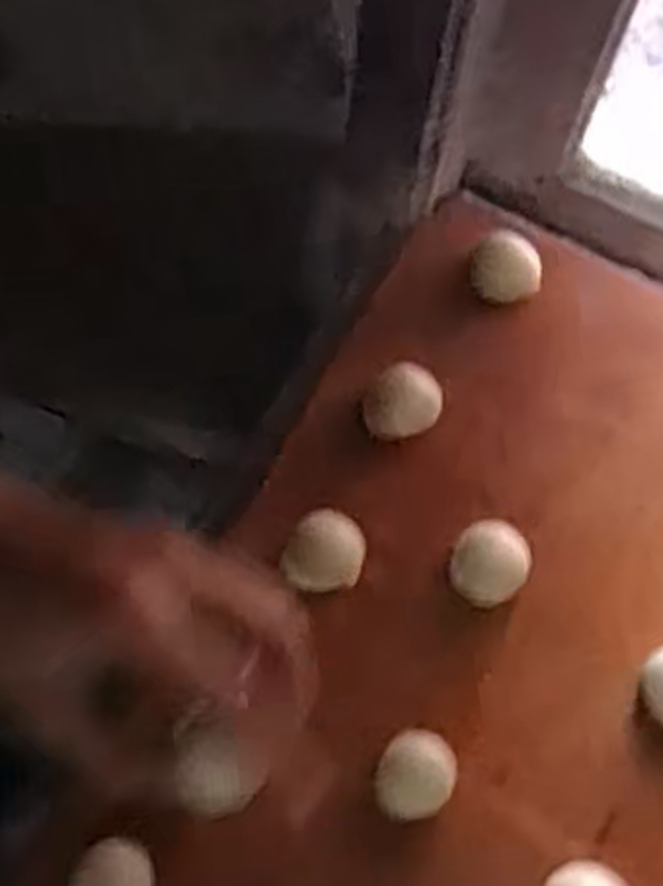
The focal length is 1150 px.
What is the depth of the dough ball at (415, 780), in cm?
46.6
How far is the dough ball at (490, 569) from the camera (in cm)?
49.7
